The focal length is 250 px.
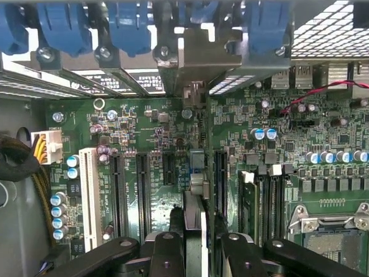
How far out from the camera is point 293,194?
0.672ft

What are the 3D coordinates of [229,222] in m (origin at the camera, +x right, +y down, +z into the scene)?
(0.037, 0.069, 0.203)

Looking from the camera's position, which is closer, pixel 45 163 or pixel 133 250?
pixel 133 250

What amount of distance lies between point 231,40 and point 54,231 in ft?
0.634

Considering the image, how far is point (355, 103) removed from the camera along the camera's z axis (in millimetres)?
198

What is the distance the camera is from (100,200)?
0.198m

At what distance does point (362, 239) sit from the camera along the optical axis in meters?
0.209

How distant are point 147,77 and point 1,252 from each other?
0.142 metres

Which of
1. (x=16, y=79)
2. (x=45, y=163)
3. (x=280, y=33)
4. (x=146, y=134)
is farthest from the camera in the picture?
(x=146, y=134)

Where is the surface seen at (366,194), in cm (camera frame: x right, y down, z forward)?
(15.4, 4.7, 20.8)

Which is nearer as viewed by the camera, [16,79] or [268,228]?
[16,79]

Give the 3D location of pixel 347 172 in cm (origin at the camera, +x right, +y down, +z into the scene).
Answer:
(13.6, 2.8, 20.5)

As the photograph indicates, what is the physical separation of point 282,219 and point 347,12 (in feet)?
0.530

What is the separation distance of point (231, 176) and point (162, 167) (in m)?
0.056

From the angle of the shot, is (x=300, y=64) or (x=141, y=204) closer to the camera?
(x=300, y=64)

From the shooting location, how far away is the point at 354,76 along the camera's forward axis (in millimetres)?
171

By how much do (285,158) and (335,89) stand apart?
63 millimetres

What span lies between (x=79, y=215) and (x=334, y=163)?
0.697ft

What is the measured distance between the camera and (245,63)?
0.088 metres

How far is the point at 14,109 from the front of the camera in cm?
16.7

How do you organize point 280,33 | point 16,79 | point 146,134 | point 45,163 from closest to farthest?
point 280,33
point 16,79
point 45,163
point 146,134

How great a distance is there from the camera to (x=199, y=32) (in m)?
0.086

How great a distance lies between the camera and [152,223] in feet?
0.661
